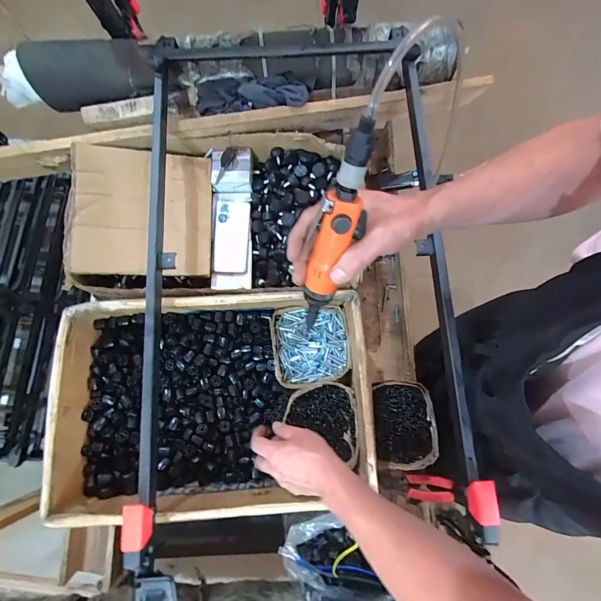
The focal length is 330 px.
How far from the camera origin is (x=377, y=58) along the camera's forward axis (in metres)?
0.687

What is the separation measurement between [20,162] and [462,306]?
4.931 feet

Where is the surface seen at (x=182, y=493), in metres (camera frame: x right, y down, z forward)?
(-0.212, 0.345, 0.598)

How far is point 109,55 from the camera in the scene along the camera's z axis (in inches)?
27.46

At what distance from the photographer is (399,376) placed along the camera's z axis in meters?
0.762

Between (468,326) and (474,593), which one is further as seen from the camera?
(468,326)

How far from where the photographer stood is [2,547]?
2.620 feet

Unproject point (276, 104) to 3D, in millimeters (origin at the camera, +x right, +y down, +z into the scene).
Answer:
(-51, -407, 694)

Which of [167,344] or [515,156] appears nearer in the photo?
[515,156]

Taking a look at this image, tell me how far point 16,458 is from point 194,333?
96.8 centimetres

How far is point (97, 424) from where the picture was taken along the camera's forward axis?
24.19 inches

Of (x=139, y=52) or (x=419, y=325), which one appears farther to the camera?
(x=419, y=325)

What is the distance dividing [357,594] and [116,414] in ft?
1.629

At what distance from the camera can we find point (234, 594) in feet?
1.705

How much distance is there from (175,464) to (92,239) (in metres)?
0.458

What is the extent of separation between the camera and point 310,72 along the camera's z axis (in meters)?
0.695

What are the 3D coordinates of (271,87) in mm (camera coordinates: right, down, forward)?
(-60, -435, 682)

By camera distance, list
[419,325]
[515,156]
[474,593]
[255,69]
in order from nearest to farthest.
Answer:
[474,593]
[515,156]
[255,69]
[419,325]

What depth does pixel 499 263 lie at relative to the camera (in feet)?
4.404

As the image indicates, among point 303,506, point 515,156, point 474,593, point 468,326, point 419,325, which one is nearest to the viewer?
point 474,593

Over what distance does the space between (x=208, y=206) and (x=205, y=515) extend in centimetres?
56.4

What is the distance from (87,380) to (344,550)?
53.1 centimetres

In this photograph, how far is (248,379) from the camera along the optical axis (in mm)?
705
